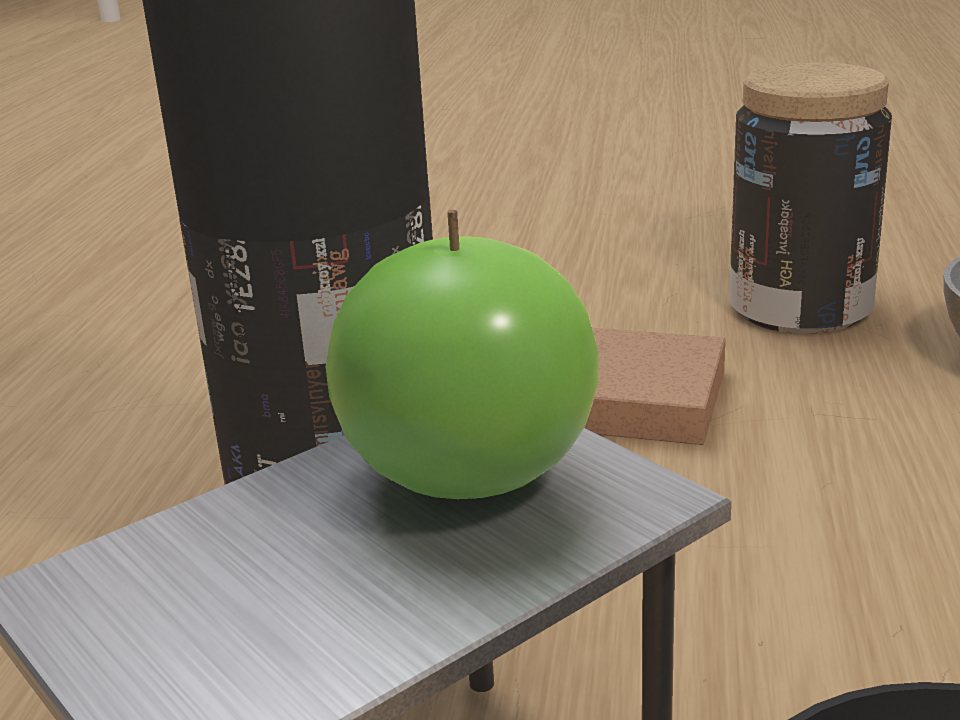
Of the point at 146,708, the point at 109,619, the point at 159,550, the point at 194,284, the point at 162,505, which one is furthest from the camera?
the point at 162,505

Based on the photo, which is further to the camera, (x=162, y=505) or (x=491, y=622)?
(x=162, y=505)

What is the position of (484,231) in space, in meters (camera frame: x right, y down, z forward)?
(0.003, -0.090, 0.846)

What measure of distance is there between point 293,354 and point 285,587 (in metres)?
0.127

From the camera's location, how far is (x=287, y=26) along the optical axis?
0.359m

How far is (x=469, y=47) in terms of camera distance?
1.434m

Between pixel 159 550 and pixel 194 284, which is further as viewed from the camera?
pixel 194 284

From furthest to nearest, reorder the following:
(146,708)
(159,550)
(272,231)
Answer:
(272,231) > (159,550) > (146,708)

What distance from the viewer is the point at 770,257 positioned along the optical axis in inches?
25.58

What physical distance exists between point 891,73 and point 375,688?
1097 mm

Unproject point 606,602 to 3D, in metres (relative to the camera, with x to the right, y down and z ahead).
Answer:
(0.048, 0.093, 0.460)

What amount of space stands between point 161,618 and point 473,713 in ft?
0.513

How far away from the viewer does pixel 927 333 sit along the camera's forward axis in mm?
659

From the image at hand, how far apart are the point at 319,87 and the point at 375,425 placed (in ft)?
0.410

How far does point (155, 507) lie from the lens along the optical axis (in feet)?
1.771

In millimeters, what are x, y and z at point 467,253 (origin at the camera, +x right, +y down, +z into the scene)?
(-3, -27, 304)

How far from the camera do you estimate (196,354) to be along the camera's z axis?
686mm

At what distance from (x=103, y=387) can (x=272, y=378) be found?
0.911 feet

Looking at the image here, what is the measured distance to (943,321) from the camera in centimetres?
67.1

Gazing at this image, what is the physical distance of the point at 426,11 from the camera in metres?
1.676

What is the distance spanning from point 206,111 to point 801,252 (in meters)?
0.369

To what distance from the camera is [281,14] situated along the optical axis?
357mm
